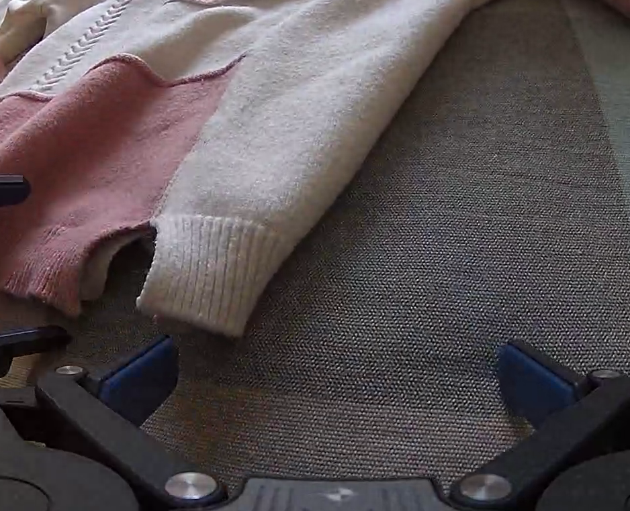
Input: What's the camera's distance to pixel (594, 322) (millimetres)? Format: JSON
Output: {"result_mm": 148}
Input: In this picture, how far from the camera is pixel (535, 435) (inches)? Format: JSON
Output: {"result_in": 2.7}
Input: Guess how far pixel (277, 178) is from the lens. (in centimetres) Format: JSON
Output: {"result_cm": 18.9}
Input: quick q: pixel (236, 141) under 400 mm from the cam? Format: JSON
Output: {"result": true}
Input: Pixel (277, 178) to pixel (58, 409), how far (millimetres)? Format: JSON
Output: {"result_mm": 129}
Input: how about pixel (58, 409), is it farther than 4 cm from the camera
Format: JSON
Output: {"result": true}
